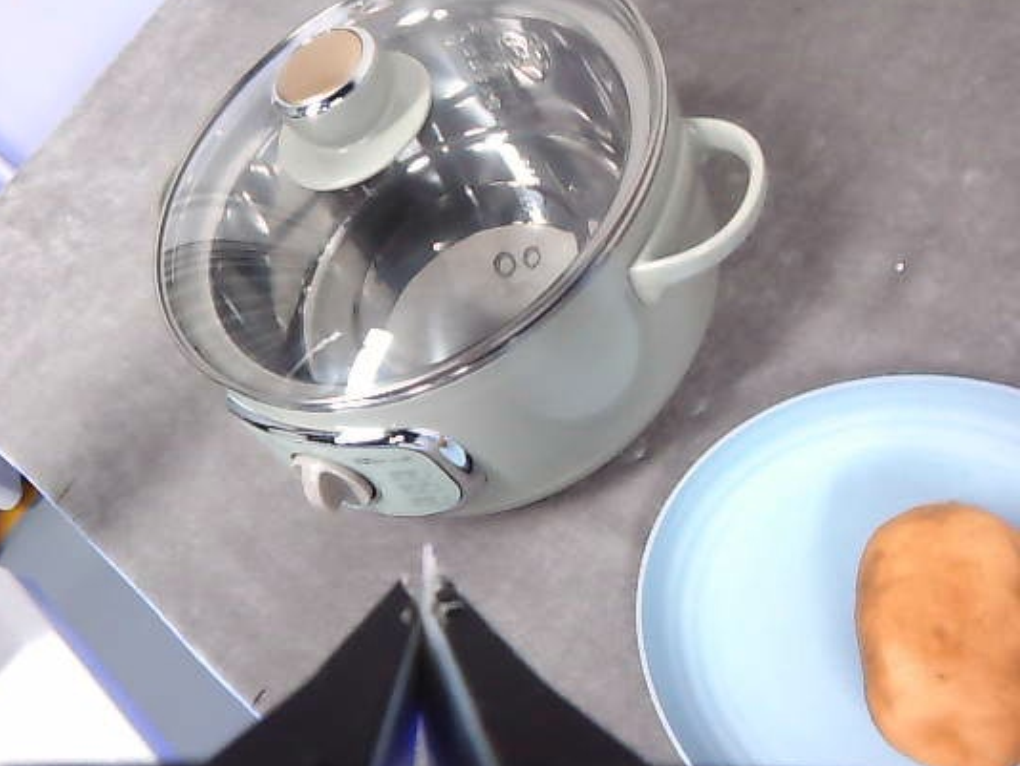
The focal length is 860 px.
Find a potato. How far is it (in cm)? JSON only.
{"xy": [940, 638], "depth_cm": 28.4}
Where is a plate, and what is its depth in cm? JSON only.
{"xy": [751, 606], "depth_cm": 36.1}
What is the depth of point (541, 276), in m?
0.46
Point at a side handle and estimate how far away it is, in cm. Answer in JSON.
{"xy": [755, 184], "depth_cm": 31.1}
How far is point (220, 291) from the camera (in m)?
0.42
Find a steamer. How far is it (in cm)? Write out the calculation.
Position in the image: (560, 388)
Edges: (250, 425), (662, 56)
Apparent size = sqrt((662 - 250)^2 + (425 - 56)^2) = 553 px
Real size ≈ 22.3 cm
Distance = focal length * real size / apparent size = 860 * 22.3 / 553 = 34.7 cm
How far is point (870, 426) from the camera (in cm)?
36.2
